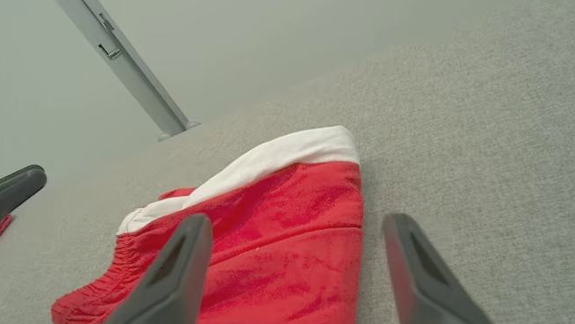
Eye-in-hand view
garment position in the image	(281, 274)
